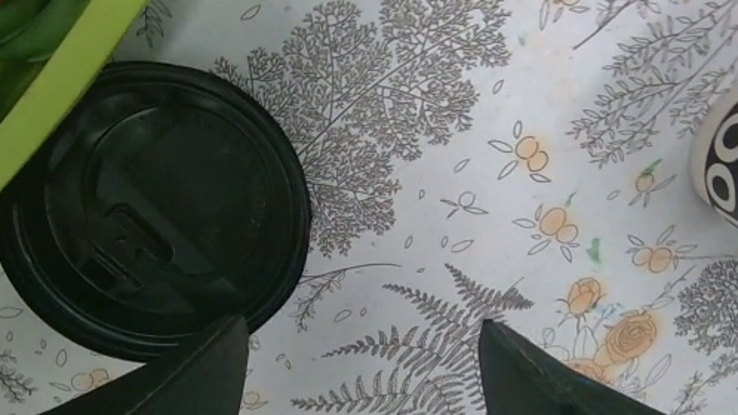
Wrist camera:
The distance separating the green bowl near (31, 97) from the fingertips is 9.3 centimetres.
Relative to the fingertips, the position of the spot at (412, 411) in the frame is lower.
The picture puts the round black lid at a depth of 19.4 centimetres.
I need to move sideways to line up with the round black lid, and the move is 6.9 centimetres left.
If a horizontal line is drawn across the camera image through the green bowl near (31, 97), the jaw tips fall below it.
